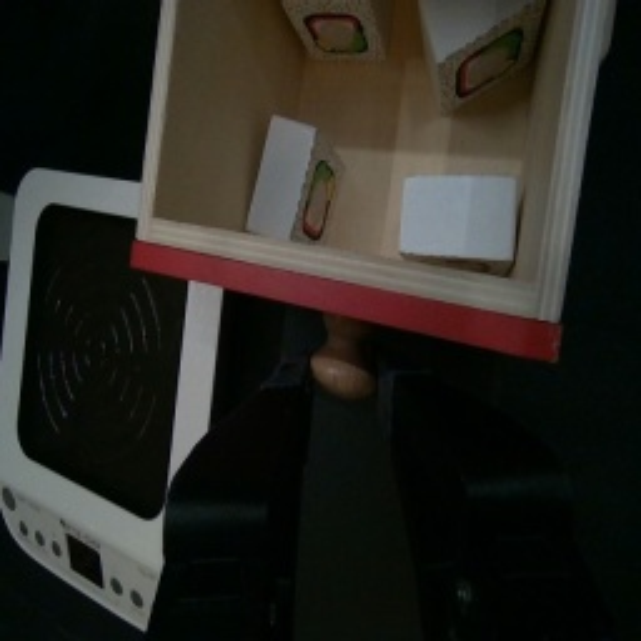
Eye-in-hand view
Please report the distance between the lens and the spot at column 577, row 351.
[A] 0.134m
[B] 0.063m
[A] 0.134m
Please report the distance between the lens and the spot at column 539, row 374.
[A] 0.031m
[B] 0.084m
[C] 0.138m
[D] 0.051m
[C] 0.138m
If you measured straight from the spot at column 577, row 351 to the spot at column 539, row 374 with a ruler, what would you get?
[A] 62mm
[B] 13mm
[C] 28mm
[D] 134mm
[B] 13mm
